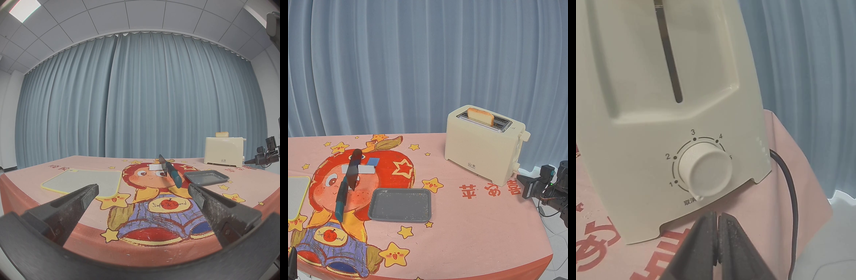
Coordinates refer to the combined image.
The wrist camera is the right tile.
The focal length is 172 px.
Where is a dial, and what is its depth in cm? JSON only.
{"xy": [704, 168], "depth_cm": 9.1}
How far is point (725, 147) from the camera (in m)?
0.108
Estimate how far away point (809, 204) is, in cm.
27.1
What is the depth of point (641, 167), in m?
0.086
